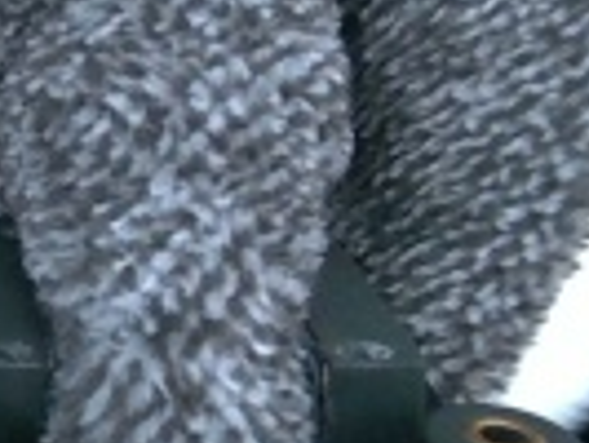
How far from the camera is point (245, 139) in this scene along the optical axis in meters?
0.078

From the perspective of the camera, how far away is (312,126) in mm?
81

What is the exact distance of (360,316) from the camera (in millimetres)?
84

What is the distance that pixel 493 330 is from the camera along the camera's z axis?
90mm

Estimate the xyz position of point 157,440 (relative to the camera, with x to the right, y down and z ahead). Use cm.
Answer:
(-1.0, 1.6, 7.0)

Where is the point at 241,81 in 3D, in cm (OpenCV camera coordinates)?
(-0.4, -1.1, 7.8)

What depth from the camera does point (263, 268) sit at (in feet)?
0.251

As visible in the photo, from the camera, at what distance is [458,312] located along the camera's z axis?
0.090m

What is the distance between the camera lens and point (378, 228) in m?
0.093

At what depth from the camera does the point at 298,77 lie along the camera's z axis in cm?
8.0

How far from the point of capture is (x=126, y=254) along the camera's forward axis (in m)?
0.074

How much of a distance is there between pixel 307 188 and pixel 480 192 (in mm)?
17

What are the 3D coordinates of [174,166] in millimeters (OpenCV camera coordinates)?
(-10, -4, 76)

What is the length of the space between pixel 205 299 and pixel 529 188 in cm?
3.1

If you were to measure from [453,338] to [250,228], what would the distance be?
0.025 m
